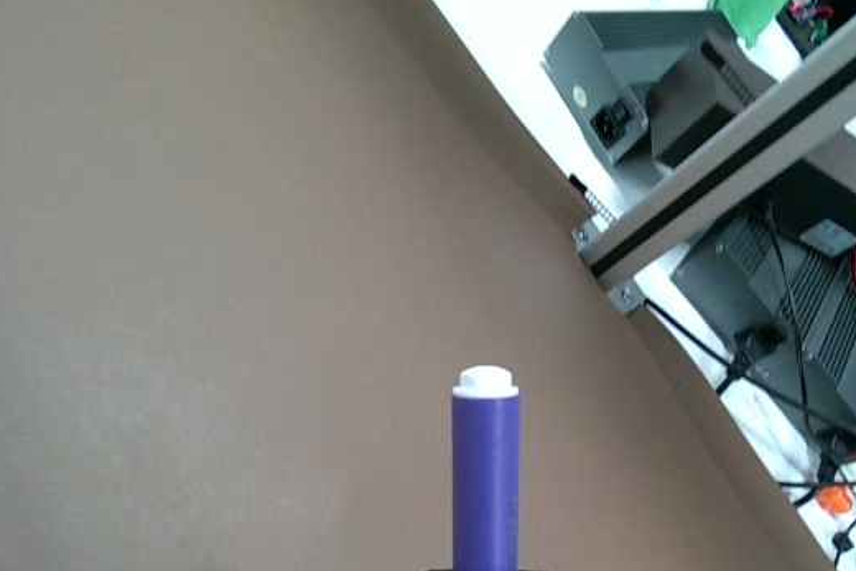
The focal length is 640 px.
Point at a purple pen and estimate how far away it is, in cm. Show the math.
Position in the image: (483, 397)
Edge pixels: (453, 561), (516, 561)
Apparent size = 516 − 453 = 63 px
Real size ≈ 1.4 cm
Depth = focal length × real size / apparent size = 640 × 1.4 / 63 = 14.2 cm
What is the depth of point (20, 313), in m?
0.286
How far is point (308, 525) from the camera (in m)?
0.316
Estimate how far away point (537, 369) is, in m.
0.429
